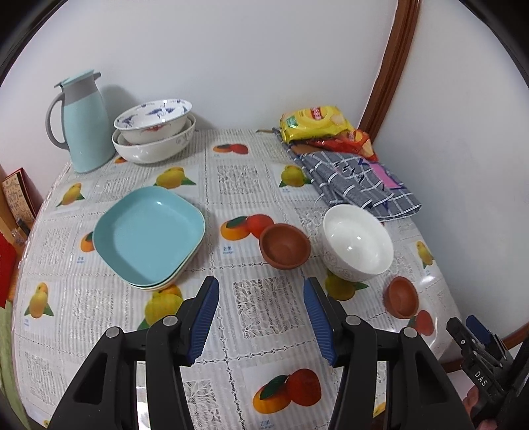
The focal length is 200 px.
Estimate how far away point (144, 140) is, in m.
0.316
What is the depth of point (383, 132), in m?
0.562
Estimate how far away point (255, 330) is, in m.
0.219
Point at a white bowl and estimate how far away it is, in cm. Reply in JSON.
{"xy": [357, 245], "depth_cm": 31.3}
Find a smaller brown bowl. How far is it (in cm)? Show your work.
Pixel: (283, 245)
Endpoints: (259, 246), (310, 246)
Size in the image = 310 - 259 = 51 px
Real size ≈ 7.1 cm
Distance from the camera = focal length * real size / size in the image = 200 * 7.1 / 51 = 27.8 cm
